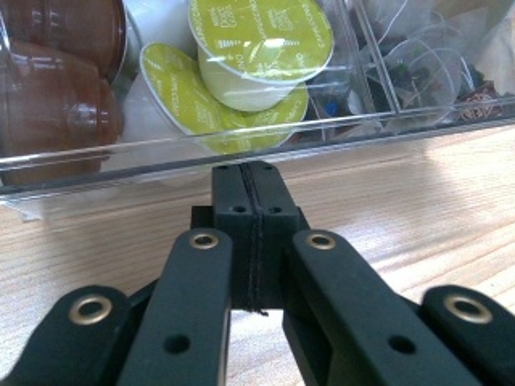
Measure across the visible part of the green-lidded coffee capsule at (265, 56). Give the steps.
Real span ≈ 4.7 cm
Edges: (198, 56), (330, 56)
Span in the image = 330 - 198 = 132 px
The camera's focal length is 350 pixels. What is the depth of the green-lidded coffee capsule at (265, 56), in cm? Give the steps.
Depth = focal length * real span / span in the image = 350 * 4.7 / 132 = 12.5 cm
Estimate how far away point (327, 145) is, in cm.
12.3
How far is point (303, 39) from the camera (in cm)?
12.4
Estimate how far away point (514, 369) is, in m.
0.05
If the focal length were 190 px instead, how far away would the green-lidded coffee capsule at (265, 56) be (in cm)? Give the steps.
Depth = focal length * real span / span in the image = 190 * 4.7 / 132 = 6.8 cm
